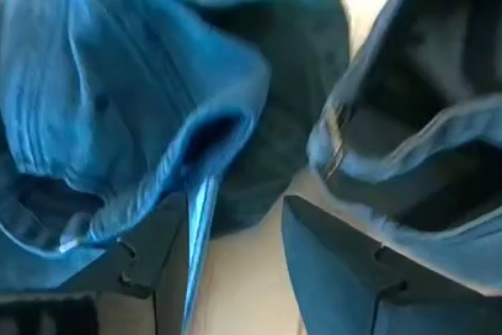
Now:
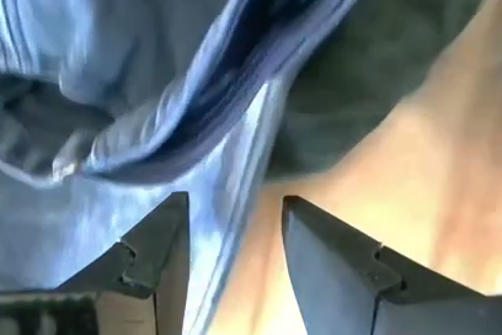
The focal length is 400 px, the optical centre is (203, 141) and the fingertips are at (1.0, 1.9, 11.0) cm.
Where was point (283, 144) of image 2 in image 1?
[221, 211]
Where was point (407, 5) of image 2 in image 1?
[291, 117]
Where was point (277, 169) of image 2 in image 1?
[217, 230]
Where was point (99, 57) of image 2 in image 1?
[95, 162]
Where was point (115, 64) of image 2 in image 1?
[105, 166]
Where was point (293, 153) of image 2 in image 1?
[232, 213]
